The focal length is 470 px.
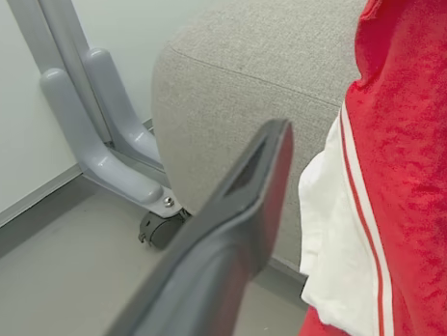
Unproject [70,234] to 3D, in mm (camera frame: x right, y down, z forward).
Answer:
(-222, 97, 837)

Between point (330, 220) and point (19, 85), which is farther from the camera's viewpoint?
point (19, 85)

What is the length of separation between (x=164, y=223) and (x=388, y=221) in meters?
0.544

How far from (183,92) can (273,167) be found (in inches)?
17.65

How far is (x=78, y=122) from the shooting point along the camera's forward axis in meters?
0.801

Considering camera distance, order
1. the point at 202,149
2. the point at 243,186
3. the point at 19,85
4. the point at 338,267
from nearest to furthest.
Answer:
the point at 243,186
the point at 338,267
the point at 202,149
the point at 19,85

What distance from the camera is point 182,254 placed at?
8.0 centimetres

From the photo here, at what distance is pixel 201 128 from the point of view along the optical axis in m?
0.523

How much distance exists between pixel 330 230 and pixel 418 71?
0.413 feet

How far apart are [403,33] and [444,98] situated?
0.035 meters

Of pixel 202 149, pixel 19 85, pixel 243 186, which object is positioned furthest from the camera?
pixel 19 85

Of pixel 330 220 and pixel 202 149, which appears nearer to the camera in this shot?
pixel 330 220

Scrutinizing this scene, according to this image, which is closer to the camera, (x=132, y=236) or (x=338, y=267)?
(x=338, y=267)

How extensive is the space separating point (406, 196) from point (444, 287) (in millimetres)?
50

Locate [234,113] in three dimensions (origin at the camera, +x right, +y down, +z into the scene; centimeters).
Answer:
(1.2, -5.3, 47.9)

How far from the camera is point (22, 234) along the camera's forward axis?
0.858m

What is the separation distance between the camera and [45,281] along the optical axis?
77.5 cm

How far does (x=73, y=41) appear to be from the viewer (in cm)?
76.4

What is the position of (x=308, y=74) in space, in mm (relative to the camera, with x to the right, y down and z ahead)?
(76, -85, 429)

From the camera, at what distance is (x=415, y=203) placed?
21.6 cm

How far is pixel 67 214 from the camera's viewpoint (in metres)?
0.874

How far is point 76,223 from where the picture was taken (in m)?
0.851

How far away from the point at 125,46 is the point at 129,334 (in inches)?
31.43
